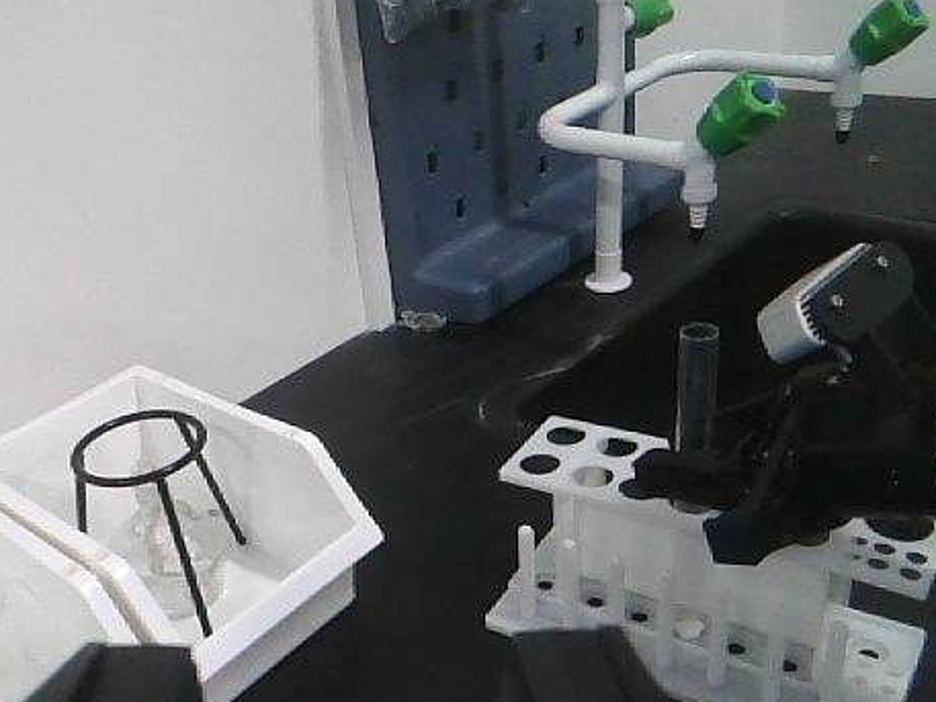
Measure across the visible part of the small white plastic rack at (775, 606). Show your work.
Actual size ≈ 22.4 cm
Edge pixels: (519, 532), (920, 649)
Size in the image = √((920 - 519)² + (649 - 532)²) = 418 px
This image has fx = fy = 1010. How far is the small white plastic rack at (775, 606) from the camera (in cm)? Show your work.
Depth = focal length · actual size / size in the image = 1010 · 22.4 / 418 = 54.1 cm
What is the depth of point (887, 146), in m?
1.225
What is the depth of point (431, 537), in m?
0.710
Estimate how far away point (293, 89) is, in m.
0.855
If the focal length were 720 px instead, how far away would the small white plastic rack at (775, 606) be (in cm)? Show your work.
Depth = focal length · actual size / size in the image = 720 · 22.4 / 418 = 38.6 cm
